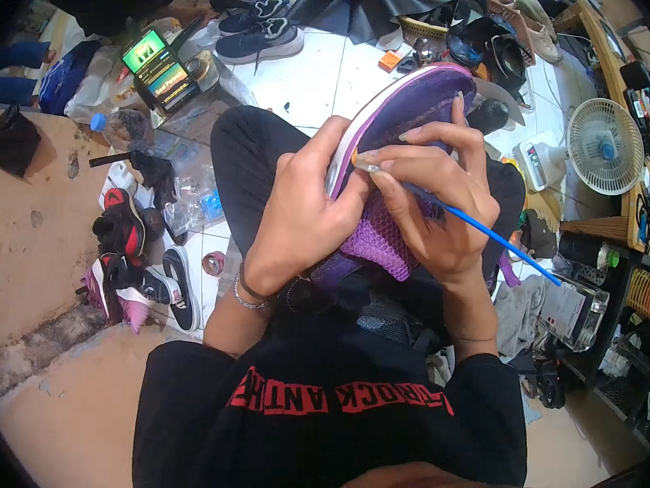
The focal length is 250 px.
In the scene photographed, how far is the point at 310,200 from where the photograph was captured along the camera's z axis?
171 millimetres

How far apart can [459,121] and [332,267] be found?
0.170 meters

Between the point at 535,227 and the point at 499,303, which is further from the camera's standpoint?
the point at 499,303

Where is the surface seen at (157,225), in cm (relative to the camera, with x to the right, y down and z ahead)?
(-49.0, -5.1, 60.4)

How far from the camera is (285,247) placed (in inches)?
7.20

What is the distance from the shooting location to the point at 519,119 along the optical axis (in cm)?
33.8

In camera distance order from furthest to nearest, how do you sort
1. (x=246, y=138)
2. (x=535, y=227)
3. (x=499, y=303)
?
(x=499, y=303) > (x=535, y=227) > (x=246, y=138)

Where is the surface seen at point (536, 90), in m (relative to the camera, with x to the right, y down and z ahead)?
(0.644, -0.468, 0.434)

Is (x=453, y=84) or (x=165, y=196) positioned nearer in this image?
(x=453, y=84)

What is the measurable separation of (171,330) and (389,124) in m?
0.835

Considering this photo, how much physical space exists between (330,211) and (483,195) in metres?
0.107

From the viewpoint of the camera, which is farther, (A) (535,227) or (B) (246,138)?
(A) (535,227)

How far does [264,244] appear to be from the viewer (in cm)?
19.2

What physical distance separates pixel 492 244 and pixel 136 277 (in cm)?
90.5

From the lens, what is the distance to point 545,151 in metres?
0.425

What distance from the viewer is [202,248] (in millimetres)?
628

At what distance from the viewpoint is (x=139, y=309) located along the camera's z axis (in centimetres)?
50.7

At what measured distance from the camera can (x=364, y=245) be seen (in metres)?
0.201

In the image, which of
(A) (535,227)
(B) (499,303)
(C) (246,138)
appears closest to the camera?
(C) (246,138)

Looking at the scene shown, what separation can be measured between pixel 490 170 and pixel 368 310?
0.347 metres

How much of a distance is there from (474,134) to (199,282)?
704 mm

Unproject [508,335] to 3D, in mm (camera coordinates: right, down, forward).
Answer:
(511, 259, 523)

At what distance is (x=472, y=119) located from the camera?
1.404 ft
